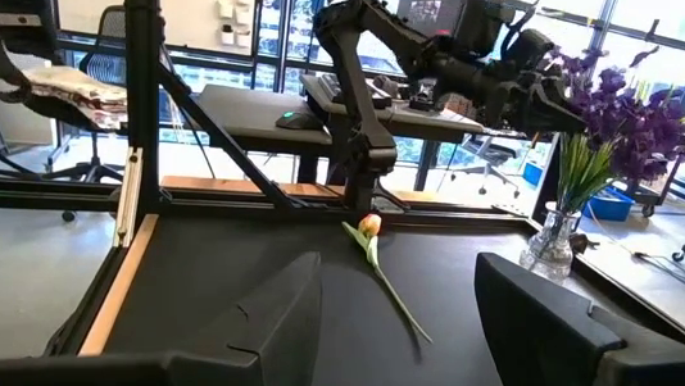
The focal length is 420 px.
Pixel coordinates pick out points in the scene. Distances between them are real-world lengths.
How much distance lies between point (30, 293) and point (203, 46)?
6.473 ft

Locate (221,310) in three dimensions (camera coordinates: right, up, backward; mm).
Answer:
(-139, -136, -488)

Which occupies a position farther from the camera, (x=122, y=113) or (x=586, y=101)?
(x=122, y=113)

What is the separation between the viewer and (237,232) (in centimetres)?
67.4

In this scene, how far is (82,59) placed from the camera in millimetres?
2627

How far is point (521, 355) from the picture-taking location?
0.259 ft

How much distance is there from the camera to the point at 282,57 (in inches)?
127.15

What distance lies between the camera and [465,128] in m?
1.184

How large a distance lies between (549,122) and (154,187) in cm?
58.0

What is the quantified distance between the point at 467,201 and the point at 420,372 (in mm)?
551

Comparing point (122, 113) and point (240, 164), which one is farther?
point (122, 113)

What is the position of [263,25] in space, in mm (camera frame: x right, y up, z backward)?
(-577, 1241, -3134)

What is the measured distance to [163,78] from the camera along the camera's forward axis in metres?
0.625

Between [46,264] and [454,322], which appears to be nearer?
[454,322]

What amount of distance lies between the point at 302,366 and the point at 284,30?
3.345m

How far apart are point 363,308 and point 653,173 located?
38.2 centimetres

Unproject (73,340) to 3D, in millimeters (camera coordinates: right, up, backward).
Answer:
(-261, -144, -418)

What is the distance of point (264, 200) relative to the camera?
75.6 centimetres

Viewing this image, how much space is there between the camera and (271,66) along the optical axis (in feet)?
10.699

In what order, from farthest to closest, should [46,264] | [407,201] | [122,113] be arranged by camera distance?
[122,113]
[46,264]
[407,201]

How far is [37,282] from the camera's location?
1.816m

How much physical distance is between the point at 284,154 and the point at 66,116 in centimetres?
175.3

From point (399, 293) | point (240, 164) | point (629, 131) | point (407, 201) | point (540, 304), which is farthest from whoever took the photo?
point (407, 201)
